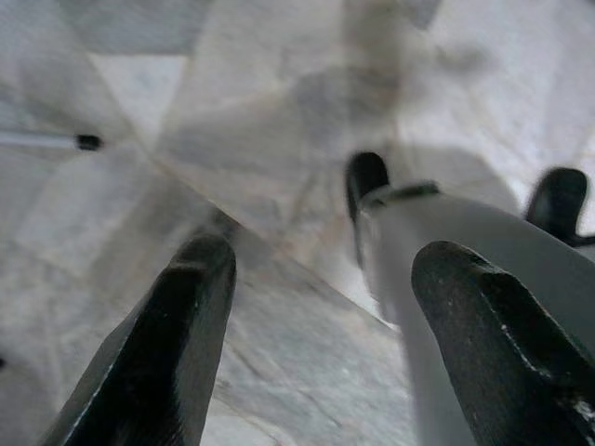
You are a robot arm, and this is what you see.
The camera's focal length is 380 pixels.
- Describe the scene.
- Two black gripper fingers reach in from the bottom of a blurry view over a pale, stone-like floor. A large smooth grey object sits at the lower right, with dark rounded shapes near it. A thin light rod with a black tip pokes in from the left.
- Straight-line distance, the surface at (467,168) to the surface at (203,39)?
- 0.467 m
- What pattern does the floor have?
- It has mottled grey and beige patches with thin lines crossing it.
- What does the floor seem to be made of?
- It looks like marble or a similar polished stone.
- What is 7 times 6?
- 42
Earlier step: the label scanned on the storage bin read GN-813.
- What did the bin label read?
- GN-813
